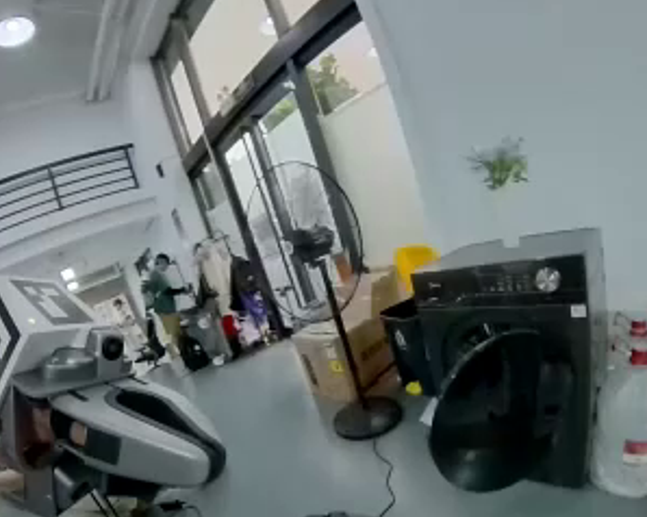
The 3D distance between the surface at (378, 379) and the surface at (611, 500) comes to 5.0ft.
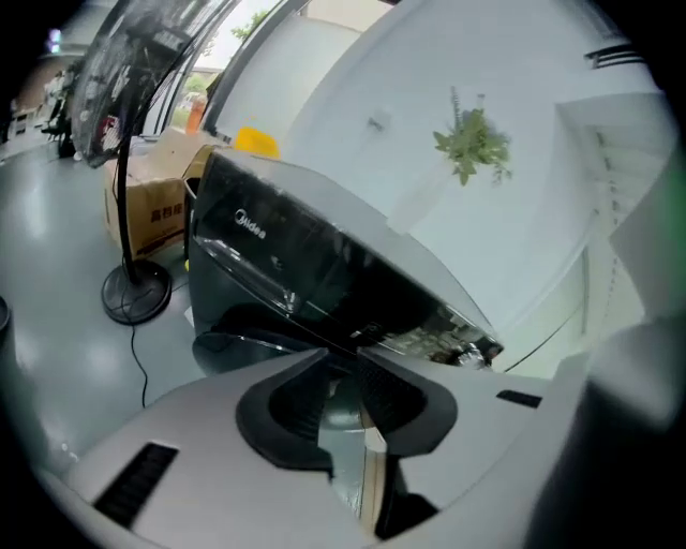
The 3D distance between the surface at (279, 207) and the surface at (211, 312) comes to 0.8ft.
